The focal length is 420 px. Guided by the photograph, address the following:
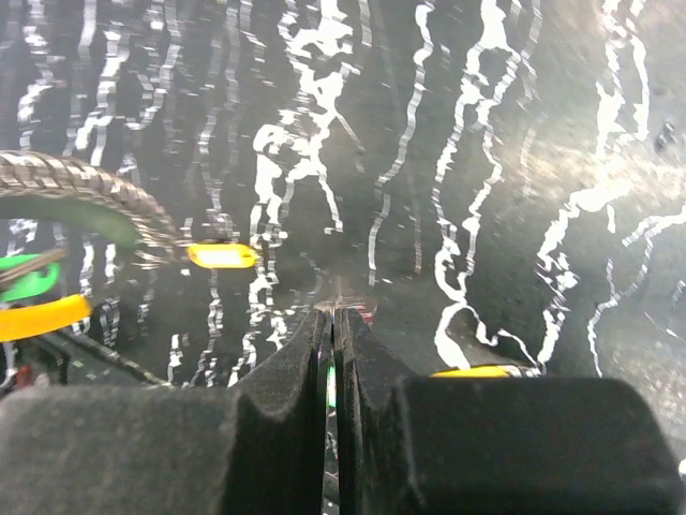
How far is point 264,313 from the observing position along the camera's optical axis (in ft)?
0.959

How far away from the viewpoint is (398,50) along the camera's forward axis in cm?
23.7

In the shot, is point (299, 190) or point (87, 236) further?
point (87, 236)

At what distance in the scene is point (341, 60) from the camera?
254 mm

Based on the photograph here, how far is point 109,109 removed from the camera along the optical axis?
36.2 centimetres

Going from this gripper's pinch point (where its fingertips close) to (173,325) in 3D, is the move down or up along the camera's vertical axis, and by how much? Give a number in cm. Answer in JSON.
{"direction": "down", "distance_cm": 3.5}

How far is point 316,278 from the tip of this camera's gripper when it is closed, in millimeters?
121

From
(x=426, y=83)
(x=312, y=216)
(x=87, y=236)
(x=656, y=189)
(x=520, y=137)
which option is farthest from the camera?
(x=87, y=236)

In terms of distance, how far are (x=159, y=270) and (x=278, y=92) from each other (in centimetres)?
17.2

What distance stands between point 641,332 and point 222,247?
24.2cm

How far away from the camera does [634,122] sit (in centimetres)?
18.7

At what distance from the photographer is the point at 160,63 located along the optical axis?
1.082 ft

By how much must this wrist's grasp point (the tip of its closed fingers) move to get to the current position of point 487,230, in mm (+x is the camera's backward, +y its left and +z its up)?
(-70, -83, 33)

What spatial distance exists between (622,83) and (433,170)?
0.304ft

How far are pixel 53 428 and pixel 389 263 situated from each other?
220mm

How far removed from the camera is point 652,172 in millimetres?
184

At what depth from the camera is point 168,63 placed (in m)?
0.325

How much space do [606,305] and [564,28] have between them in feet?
0.433

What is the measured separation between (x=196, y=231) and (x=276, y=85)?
122 millimetres

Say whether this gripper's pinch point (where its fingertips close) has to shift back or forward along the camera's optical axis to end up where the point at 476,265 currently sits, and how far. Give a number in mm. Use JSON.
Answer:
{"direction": "forward", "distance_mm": 73}

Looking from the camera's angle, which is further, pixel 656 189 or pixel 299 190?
pixel 299 190

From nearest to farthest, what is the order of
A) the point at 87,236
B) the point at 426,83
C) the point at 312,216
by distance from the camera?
the point at 426,83, the point at 312,216, the point at 87,236

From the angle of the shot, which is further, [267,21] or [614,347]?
[267,21]

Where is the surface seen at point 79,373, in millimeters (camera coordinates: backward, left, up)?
(-412, 261, -111)

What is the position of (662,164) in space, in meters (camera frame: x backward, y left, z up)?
(-0.182, -0.140, 0.042)

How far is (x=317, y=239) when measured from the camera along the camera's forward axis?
26.8 cm

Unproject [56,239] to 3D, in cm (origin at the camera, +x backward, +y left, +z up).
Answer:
(-41.4, 28.5, 2.2)
